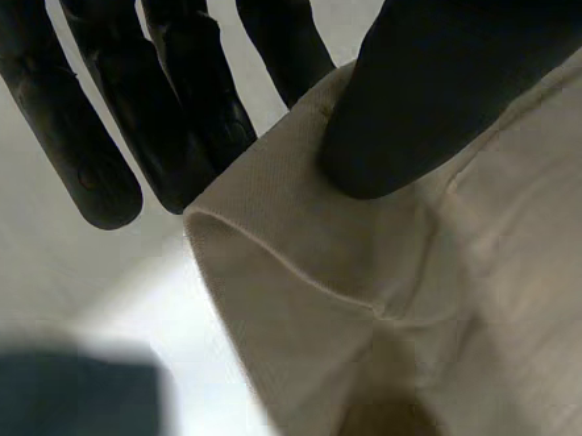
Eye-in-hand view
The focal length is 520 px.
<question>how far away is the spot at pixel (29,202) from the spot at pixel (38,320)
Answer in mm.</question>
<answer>167</answer>
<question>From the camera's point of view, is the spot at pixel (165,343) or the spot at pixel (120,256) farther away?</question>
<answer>spot at pixel (120,256)</answer>
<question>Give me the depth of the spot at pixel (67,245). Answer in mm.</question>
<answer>707</answer>
